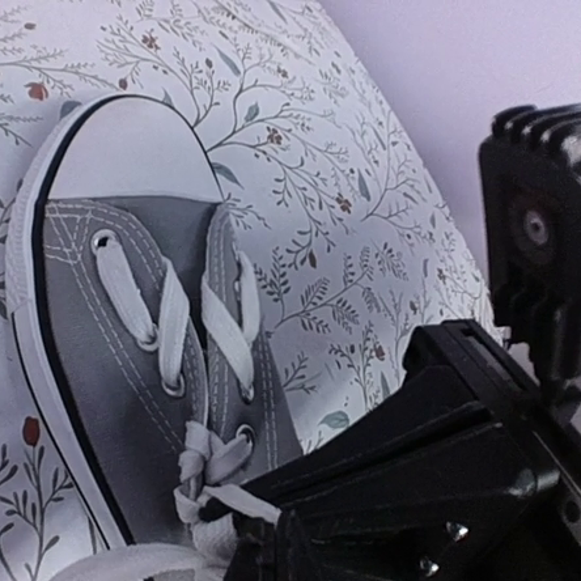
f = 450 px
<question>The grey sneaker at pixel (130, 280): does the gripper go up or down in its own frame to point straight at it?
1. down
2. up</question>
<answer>2</answer>
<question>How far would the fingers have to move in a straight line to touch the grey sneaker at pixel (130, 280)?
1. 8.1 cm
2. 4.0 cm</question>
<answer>1</answer>
